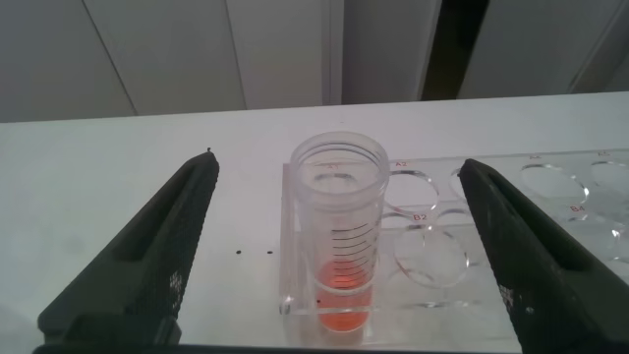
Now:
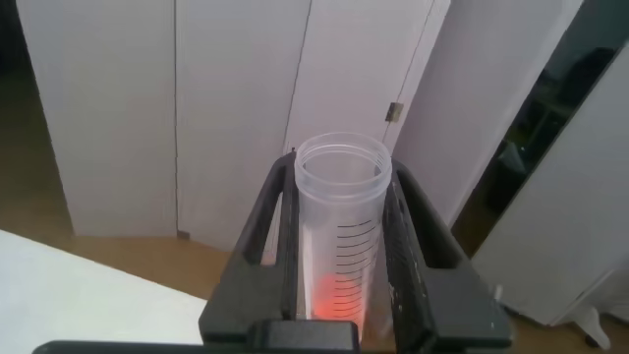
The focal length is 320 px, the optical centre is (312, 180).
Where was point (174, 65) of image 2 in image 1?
out of view
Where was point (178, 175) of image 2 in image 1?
[131, 100]
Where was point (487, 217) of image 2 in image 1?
[464, 58]
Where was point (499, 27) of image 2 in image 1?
out of view
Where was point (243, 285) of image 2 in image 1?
on the gripper
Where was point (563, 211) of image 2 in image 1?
out of view
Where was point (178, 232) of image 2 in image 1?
hidden
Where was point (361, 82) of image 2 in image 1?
out of view
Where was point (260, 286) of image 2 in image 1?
on the gripper
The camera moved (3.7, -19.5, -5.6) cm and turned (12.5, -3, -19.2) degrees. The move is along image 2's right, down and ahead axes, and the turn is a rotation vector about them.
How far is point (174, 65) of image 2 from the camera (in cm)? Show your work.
In image 1: out of view, so can't triangulate
Depth ≈ 100.6 cm
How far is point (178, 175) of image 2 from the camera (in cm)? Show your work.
In image 1: (131, 100)
Lens distortion: small
Corrected for the turn = (131, 100) rotated by (-12.5, 3, 19.2) degrees = (182, 123)
Disparity in y = 123 - 175 = -52 px
Pixels from centre = 123 - 180 = -57 px
Depth = (focal length · move down - pixels from centre · move ahead) / disparity = (320 · (-19.5) - (-57) · (-5.6)) / (-52) = (-6240 - 319.2) / (-52) = -6559.2 / (-52) = 126.1 cm
